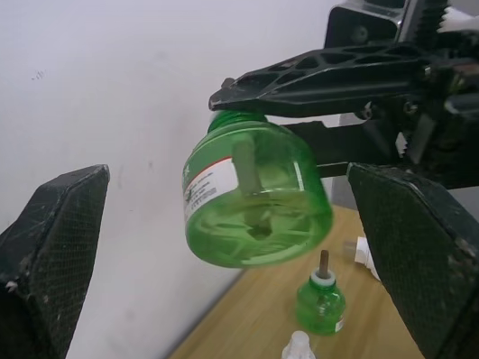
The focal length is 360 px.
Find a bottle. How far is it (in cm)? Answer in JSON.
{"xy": [258, 209], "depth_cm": 10.4}
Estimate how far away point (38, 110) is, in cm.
19.0
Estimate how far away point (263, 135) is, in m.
0.111
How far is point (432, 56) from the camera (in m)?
0.115
